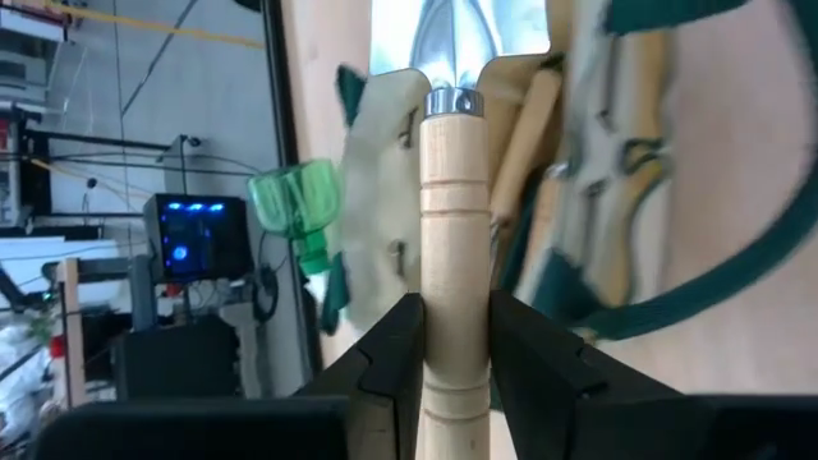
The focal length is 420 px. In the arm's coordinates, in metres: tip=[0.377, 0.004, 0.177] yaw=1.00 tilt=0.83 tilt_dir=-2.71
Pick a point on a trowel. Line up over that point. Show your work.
Trowel: at (455, 219)
Going straight down, the gripper lands at: (637, 279)
Offset right in the picture ≈ 0.008 m (measured parallel to the ground, though from here the point appears left of the landing spot)
Offset up in the picture ≈ 0.022 m
Picture right, in the arm's axes = (cos(yaw), sin(yaw)) = (cos(1.00), sin(1.00)) = (0.540, 0.841)
Picture up, in the arm's axes = (-sin(yaw), cos(yaw)) = (-0.841, 0.540)
Move = offset right × picture right + offset up × picture up = 0.008 × (0.540, 0.841) + 0.022 × (-0.841, 0.540) = (-0.014, 0.019) m
Goal = tip + move = (0.377, 0.004) + (-0.014, 0.019) = (0.363, 0.023) m
Distance to move = √((-0.014)² + 0.019²) = 0.024 m
Lined up already (within 0.02 m)? 0.024 ≥ 0.02, so no
